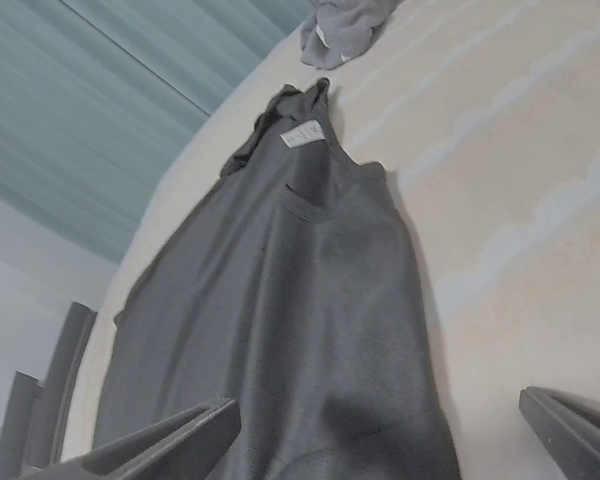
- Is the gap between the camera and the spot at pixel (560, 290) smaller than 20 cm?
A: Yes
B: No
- A
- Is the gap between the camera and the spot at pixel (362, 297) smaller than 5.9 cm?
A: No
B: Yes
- A
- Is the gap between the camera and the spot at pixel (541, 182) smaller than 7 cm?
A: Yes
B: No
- B
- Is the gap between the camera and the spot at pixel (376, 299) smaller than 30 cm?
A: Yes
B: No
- A
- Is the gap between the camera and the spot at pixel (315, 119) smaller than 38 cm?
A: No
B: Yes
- B
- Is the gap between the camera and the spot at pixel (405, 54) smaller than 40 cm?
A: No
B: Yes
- B
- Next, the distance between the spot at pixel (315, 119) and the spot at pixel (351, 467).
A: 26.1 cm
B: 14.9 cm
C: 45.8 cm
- A
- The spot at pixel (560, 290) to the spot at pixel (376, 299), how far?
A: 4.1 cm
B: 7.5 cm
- B
